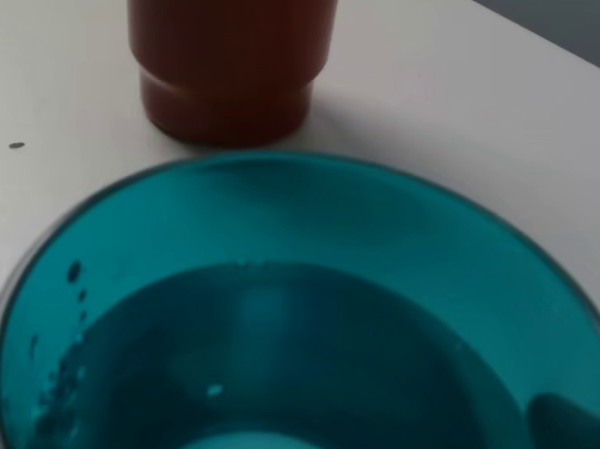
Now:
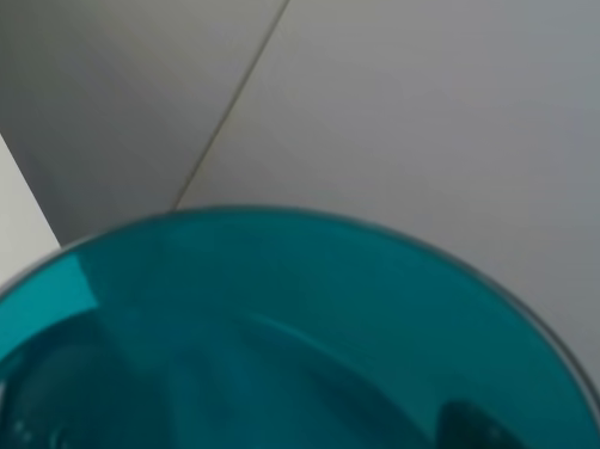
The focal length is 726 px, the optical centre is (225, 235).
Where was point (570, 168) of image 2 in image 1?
out of view
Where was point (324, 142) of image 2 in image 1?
out of view
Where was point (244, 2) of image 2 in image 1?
out of view
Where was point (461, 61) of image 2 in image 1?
out of view
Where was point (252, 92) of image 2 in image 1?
out of view
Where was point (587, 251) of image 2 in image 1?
out of view
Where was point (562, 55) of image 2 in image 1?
out of view
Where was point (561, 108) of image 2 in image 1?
out of view
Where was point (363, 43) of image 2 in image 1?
out of view
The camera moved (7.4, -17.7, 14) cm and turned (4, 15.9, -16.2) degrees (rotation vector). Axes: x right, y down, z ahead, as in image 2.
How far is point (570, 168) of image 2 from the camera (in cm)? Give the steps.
Same point in image 1: out of view, so can't triangulate
Estimated depth ≈ 27.9 cm
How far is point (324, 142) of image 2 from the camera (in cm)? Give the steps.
Same point in image 1: out of view, so can't triangulate
Estimated depth ≈ 35.6 cm
